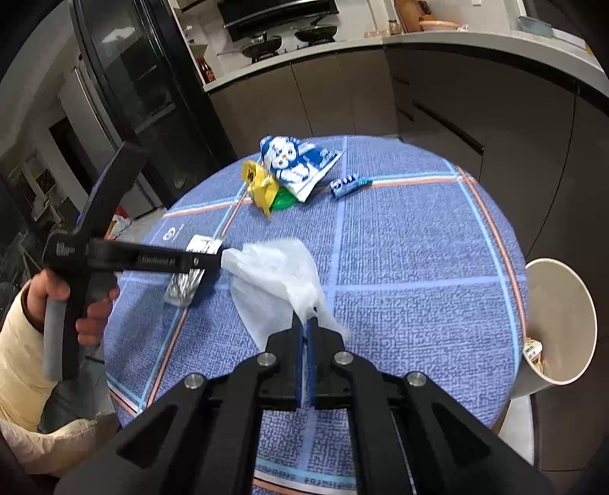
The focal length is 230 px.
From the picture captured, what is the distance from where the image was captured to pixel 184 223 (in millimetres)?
358

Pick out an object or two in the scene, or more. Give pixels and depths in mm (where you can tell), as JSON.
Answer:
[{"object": "white tissue", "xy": [274, 274]}, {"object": "white waste bin", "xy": [559, 320]}, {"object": "small blue candy wrapper", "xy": [344, 184], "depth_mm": 269}]

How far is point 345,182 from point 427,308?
173 mm

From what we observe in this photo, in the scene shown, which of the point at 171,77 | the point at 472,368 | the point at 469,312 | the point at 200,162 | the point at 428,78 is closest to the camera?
the point at 472,368

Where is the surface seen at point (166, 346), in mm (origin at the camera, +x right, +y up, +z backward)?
(-148, -98, -203)

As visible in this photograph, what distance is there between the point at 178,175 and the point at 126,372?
1445 millimetres

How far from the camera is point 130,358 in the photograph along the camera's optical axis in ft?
0.655

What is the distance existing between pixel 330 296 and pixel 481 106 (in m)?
0.777

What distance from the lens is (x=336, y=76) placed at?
1.214 metres

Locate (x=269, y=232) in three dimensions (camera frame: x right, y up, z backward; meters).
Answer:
(-0.044, 0.027, -0.275)

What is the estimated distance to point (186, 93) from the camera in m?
1.179

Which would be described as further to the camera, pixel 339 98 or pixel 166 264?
pixel 339 98

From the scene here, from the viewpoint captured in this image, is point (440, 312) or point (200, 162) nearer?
point (440, 312)

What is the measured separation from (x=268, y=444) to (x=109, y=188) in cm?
21.8

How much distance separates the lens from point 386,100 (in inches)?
51.71

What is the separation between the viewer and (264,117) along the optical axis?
145.2 cm

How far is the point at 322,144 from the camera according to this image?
1.323 feet

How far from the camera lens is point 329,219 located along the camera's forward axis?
26.0cm
